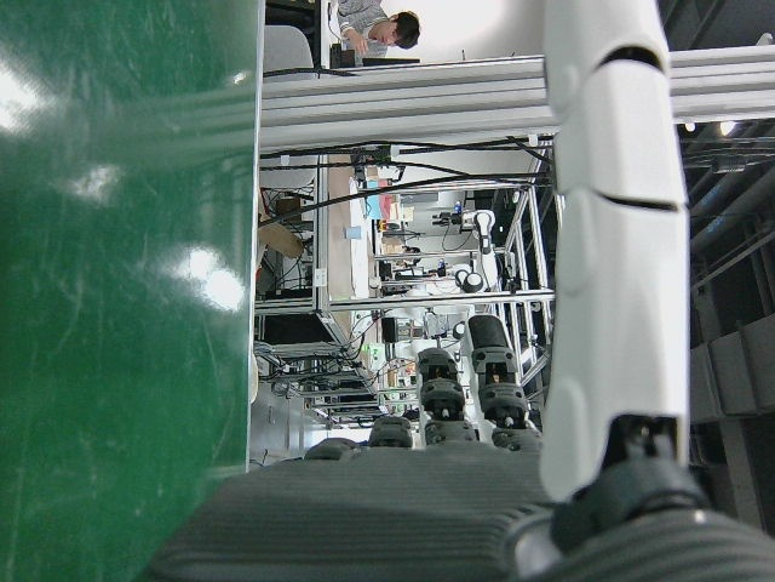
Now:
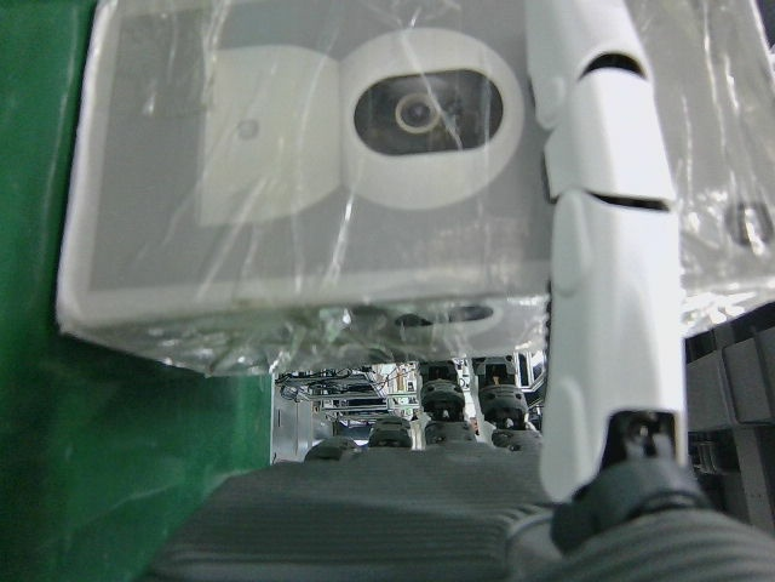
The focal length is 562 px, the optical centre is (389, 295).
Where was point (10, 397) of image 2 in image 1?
out of view
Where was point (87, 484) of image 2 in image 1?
[66, 427]
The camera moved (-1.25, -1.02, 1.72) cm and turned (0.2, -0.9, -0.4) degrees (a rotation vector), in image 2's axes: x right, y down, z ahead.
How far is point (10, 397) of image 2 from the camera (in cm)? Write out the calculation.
In image 1: out of view, so can't triangulate
Depth ≈ 11.1 cm
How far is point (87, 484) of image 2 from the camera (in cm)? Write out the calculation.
In image 1: (66, 427)
Lens distortion: small
Corrected for the turn = (66, 427) rotated by (-0.2, 0.9, 0.4) degrees = (76, 426)
Disparity in y = 426 − 484 = -58 px
Pixels from centre = 426 − 295 = 131 px
Depth = (focal length × move down − pixels from centre × move ahead) ÷ disparity = (562 × (-1.02) − 131 × 1.72) ÷ (-58) = (-573.24 − 225.32) ÷ (-58) = -798.56 ÷ (-58) = 13.8 cm
